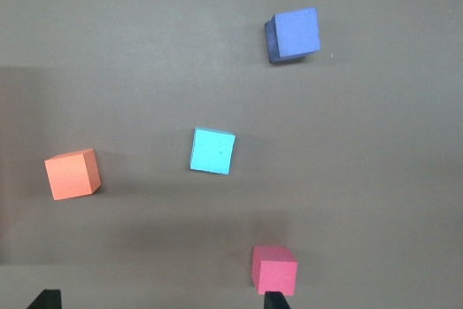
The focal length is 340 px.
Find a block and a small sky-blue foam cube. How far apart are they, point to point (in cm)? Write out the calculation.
Block: at (73, 176), depth ≈ 51.0 cm
Small sky-blue foam cube: at (212, 152), depth ≈ 50.8 cm
Gap in the image plane ≈ 20.8 cm
Depth gap = 51.0 − 50.8 = 0.2 cm
Distance = √(gap in the image plane² + depth gap²) = √(20.8² + 0.2²) = 20.8 cm
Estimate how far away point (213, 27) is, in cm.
52.9
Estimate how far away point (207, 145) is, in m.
0.51
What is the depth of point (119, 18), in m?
0.53
